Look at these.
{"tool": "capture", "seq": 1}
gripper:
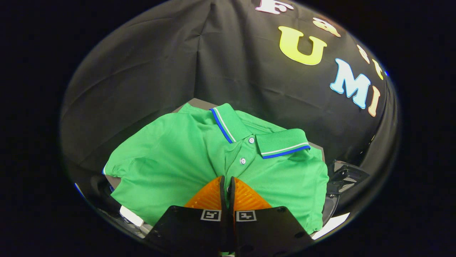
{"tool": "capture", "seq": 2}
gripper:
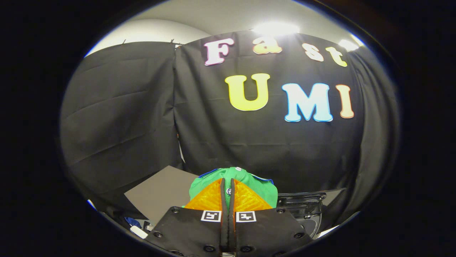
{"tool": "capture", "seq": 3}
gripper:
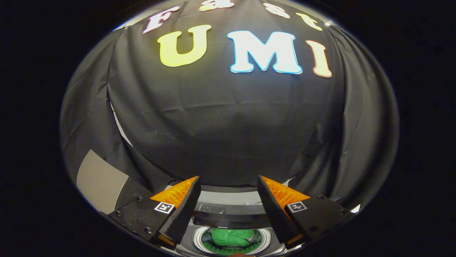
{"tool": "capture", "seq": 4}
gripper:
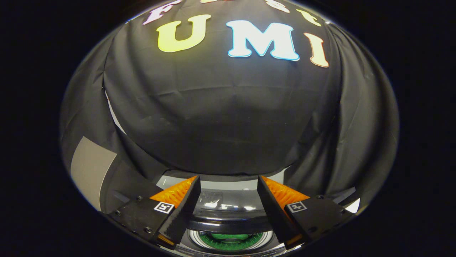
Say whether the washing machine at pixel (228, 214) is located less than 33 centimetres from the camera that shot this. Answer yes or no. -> yes
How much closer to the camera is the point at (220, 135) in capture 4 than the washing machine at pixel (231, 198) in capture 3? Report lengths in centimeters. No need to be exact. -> 17 centimetres
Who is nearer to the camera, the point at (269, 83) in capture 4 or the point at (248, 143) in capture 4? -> the point at (269, 83) in capture 4
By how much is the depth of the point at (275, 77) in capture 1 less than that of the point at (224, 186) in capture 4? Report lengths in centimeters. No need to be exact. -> 35 centimetres
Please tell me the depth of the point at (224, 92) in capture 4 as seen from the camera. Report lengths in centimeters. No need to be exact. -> 57 centimetres
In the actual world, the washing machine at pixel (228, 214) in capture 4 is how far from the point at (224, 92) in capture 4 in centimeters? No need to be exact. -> 59 centimetres
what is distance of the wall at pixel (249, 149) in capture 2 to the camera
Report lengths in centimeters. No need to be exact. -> 85 centimetres
